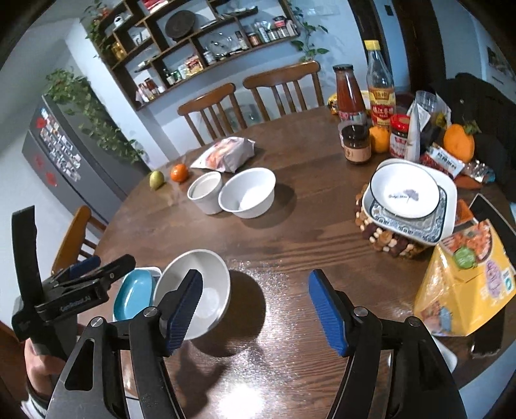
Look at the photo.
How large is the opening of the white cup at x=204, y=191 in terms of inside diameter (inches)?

3

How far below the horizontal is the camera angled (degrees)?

42

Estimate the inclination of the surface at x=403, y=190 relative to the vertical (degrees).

85

